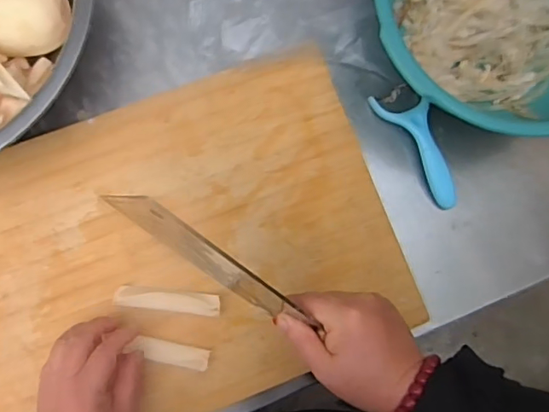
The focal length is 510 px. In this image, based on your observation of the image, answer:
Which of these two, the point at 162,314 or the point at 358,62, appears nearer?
the point at 162,314

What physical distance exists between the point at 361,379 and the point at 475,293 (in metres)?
0.247

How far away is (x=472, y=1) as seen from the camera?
589mm

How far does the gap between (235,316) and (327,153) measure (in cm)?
19.4

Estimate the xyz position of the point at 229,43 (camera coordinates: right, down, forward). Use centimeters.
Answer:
(-4.7, -16.5, 51.8)

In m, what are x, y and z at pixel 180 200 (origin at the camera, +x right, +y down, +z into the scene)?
(-0.099, -0.006, 0.519)

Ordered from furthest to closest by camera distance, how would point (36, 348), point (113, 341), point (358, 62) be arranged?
point (358, 62) > point (36, 348) > point (113, 341)

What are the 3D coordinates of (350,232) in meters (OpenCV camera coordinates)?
(0.077, 0.028, 0.537)

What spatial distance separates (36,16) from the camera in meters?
0.493

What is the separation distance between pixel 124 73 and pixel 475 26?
0.393 meters

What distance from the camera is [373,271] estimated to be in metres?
0.530

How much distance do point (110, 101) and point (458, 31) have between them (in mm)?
396

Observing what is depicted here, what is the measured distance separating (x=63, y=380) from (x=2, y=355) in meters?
0.108

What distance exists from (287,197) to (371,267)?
0.111m

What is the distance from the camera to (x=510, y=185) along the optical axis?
0.591 m

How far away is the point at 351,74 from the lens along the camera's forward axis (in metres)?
0.591

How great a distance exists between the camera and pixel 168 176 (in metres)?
0.518

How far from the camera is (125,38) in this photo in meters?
0.559

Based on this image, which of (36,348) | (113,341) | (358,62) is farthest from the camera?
(358,62)

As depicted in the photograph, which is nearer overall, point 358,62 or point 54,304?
point 54,304

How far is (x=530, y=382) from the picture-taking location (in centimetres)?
140.9

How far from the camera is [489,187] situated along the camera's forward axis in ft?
1.927

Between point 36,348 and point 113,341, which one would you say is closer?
point 113,341
